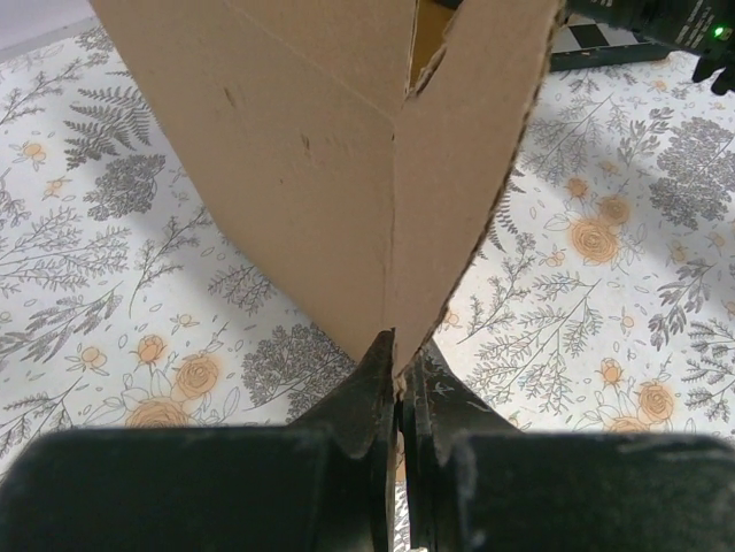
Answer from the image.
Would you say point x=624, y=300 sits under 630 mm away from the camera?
yes
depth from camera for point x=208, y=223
approx. 404 mm
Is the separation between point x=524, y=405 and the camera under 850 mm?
yes
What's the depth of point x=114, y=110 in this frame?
approx. 453 mm
